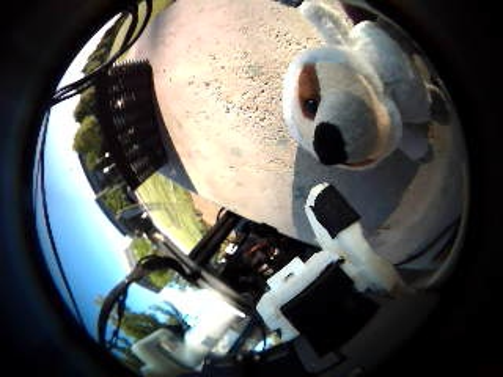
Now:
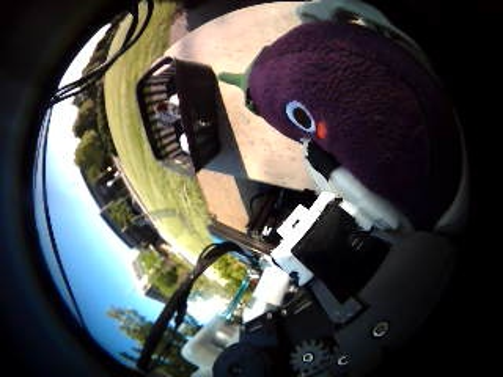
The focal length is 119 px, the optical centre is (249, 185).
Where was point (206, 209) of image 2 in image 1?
[192, 206]
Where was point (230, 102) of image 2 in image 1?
[162, 102]
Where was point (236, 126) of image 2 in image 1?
[172, 132]
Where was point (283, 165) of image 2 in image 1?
[230, 189]
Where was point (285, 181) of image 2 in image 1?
[236, 208]
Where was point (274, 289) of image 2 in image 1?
[217, 322]
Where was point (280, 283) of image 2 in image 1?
[225, 317]
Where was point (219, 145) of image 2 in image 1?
[164, 153]
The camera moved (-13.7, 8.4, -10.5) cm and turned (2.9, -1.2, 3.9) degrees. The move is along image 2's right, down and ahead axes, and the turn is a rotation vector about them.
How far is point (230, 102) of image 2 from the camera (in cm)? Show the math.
In image 1: (162, 102)
Lens distortion: too large to triangulate
Depth ≈ 29.8 cm
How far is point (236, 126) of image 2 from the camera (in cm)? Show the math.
In image 1: (172, 132)
Lens distortion: too large to triangulate
Depth ≈ 33.9 cm
